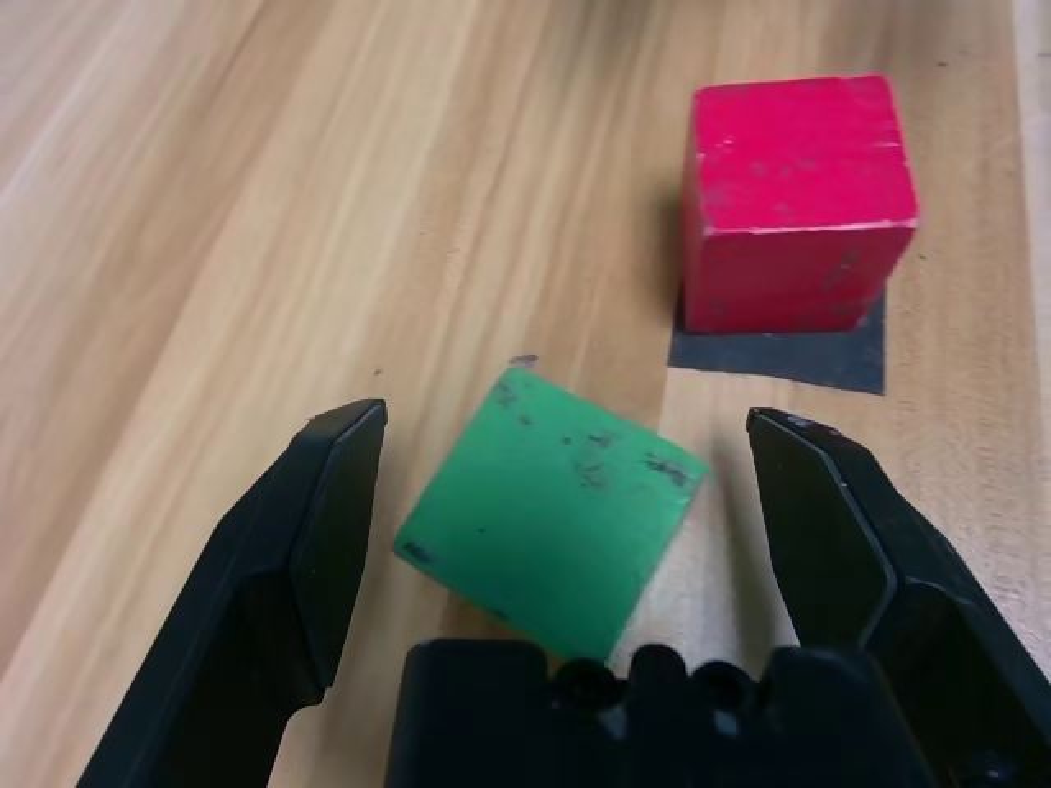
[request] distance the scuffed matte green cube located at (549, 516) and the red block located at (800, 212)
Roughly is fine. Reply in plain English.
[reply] About 3 inches.
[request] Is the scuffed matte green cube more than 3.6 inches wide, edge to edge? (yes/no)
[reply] No.
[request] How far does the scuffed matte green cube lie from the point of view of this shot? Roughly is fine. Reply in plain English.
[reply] Its depth is about 4 inches.
